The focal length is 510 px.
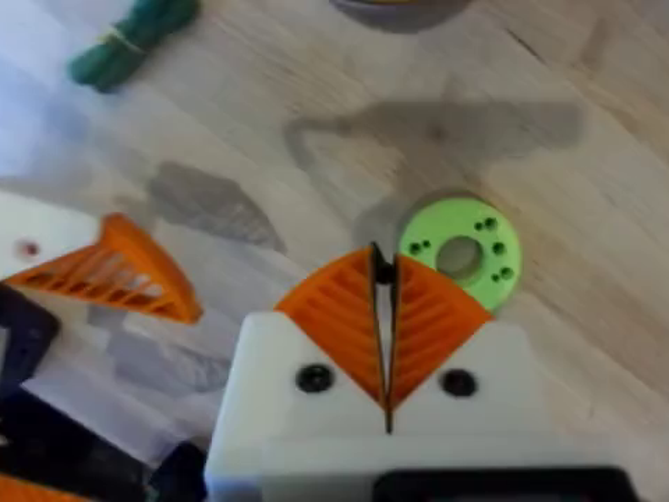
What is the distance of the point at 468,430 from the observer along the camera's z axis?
0.119 metres

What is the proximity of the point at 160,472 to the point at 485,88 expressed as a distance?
0.385 m

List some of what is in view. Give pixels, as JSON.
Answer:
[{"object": "thin black screw", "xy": [379, 265]}]

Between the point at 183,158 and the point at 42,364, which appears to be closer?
the point at 183,158

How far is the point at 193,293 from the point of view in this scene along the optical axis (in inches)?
9.52

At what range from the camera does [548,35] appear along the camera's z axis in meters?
0.341

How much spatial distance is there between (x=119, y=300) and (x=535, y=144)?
0.289 meters

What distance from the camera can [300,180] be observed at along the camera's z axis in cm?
38.0

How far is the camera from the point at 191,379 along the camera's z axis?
0.426 m

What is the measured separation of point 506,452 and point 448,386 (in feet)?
0.093

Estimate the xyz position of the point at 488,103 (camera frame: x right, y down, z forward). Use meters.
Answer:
(0.110, -0.105, 0.355)

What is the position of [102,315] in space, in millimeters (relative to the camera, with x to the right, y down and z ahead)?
(-181, 51, 418)

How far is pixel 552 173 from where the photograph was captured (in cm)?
36.3

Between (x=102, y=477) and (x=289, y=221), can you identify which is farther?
(x=289, y=221)

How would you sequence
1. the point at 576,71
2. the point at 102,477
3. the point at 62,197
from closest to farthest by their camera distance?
the point at 62,197, the point at 102,477, the point at 576,71

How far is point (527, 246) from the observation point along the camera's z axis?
0.377m

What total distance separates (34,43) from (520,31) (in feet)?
1.109

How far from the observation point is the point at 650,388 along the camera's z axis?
39.4cm
